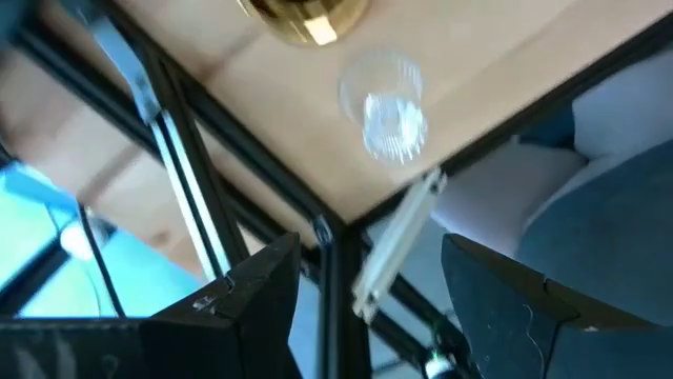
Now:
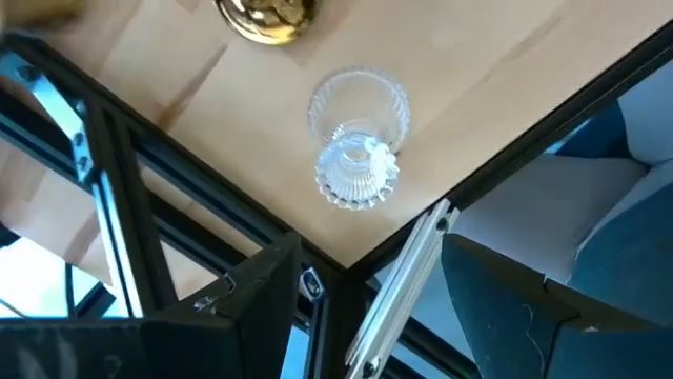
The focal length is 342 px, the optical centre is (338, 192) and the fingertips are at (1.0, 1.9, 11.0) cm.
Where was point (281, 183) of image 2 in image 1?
[303, 144]
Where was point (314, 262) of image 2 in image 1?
[325, 213]
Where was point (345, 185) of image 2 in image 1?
[385, 143]
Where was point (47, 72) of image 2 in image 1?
[111, 17]
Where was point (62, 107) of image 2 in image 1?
[124, 51]
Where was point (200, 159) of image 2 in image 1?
[235, 115]
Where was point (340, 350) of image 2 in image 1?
[347, 287]
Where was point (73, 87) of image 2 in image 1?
[132, 35]
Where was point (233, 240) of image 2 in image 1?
[254, 193]
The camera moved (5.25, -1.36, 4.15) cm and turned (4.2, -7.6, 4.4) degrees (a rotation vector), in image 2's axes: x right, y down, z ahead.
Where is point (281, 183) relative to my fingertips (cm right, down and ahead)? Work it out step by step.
In image 1: (303, 144)
Lens distortion: small
With the camera's turn undone = (303, 144) rotated by (-4.2, 7.6, -4.4) degrees = (346, 171)
Parallax in x = 346 - 281 = 65 px
Pixels from centre = 346 - 338 = 8 px
Depth = (focal length × move right - pixels from centre × move ahead) / parallax = (342 × 5.25 - 8 × 4.15) / 65 = (1795.5 - 33.2) / 65 = 1762.3 / 65 = 27.1 cm
Right of the camera = (x - centre x) × depth / focal length = (281 - 338) × 27.1 / 342 = -4.5 cm
Down from the camera = (y - centre y) × depth / focal length = (183 - 192) × 27.1 / 342 = -0.7 cm
Offset = (right, down, depth) - fingertips = (-4.5, -0.7, 27.1) - (1.0, 1.9, 11.0) = (-5.5, -2.6, 16.1) cm
If I closed now, would that point be between the fingertips? no
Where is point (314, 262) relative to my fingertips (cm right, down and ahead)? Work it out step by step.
In image 1: (325, 213)
Lens distortion: small
With the camera's turn undone = (325, 213) rotated by (-4.2, 7.6, -4.4) degrees = (373, 238)
Parallax in x = 373 - 314 = 59 px
Pixels from centre = 373 - 338 = 35 px
Depth = (focal length × move right - pixels from centre × move ahead) / parallax = (342 × 5.25 - 35 × 4.15) / 59 = (1795.5 - 145.25) / 59 = 1650.25 / 59 = 28.0 cm
Right of the camera = (x - centre x) × depth / focal length = (314 - 338) × 28.0 / 342 = -2.0 cm
Down from the camera = (y - centre y) × depth / focal length = (262 - 192) × 28.0 / 342 = 5.7 cm
Offset = (right, down, depth) - fingertips = (-2.0, 5.7, 28.0) - (1.0, 1.9, 11.0) = (-3.0, 3.8, 17.0) cm
If I closed now, would that point be between the fingertips? no
